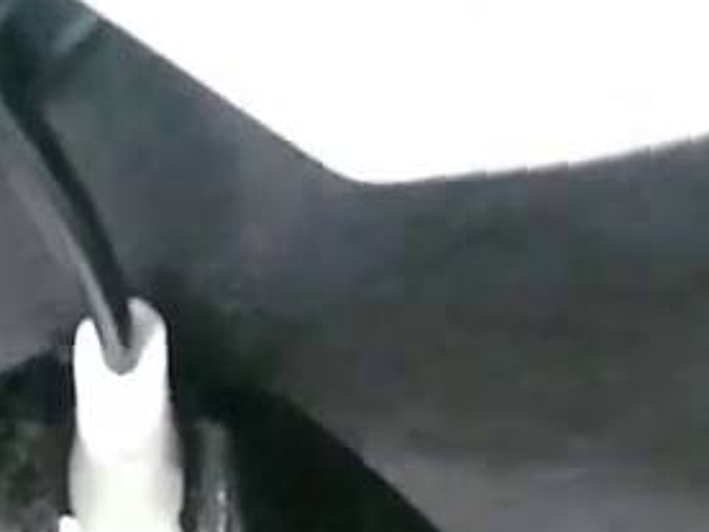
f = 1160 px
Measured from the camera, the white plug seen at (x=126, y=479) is 11.6cm away.
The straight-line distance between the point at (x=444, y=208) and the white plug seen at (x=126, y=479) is 5.2cm.
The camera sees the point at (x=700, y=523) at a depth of 11.5cm.
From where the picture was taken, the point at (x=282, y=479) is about 11.1cm away.
